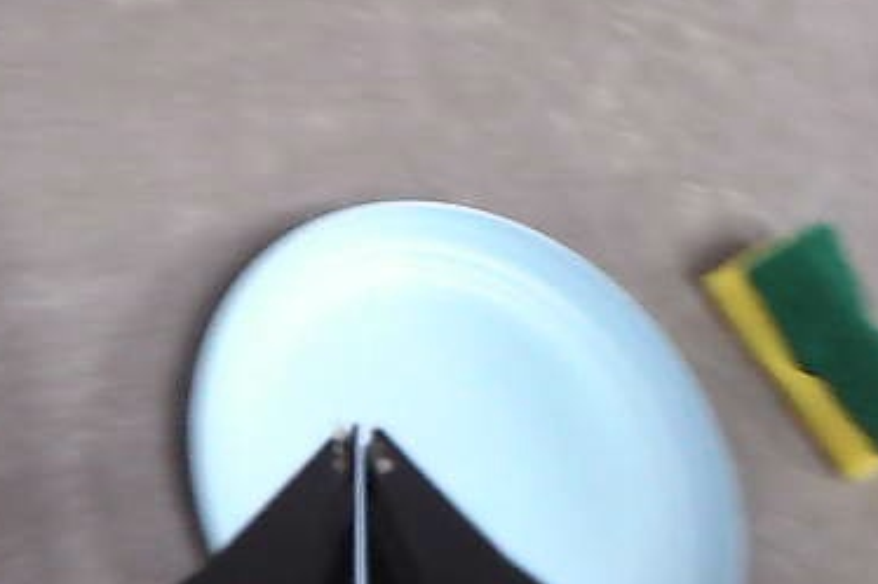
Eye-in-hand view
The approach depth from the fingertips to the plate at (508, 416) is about 9.1 inches.
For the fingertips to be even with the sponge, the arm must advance 11.8 inches.
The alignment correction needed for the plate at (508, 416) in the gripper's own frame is 2.1 inches right and 4.8 inches down.
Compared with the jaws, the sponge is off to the right.
